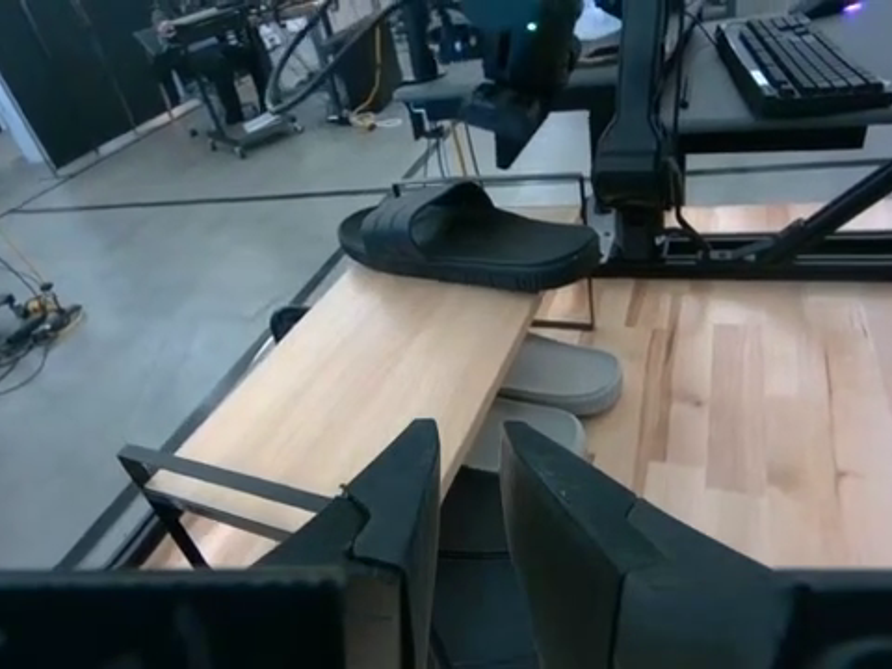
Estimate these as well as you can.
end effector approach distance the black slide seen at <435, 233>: 43.6 centimetres
